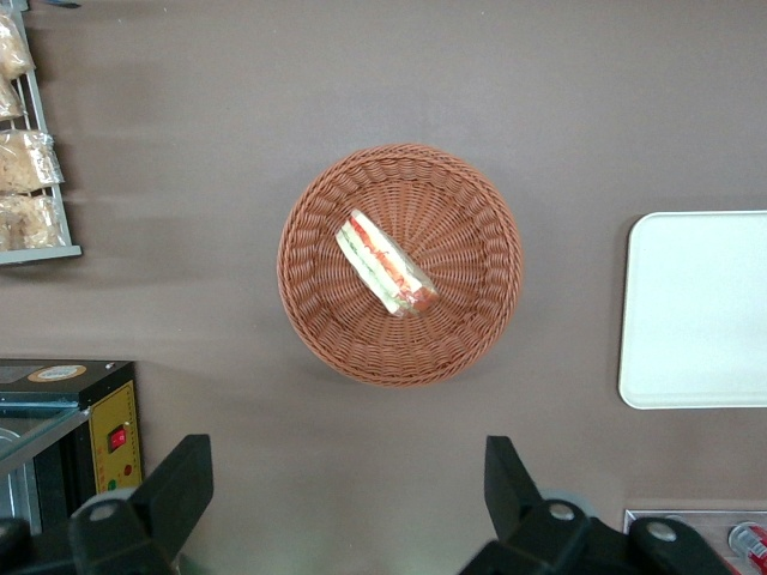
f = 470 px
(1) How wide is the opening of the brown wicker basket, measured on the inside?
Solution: Approx. 275 mm
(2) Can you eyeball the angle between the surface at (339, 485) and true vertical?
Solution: Approx. 90 deg
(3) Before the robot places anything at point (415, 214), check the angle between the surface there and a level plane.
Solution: Approx. 3 deg
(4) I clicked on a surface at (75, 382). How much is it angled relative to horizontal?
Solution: Approx. 88 deg
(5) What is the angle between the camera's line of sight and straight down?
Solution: Approx. 9 deg
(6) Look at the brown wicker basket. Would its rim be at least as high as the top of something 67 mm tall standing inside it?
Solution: Nope
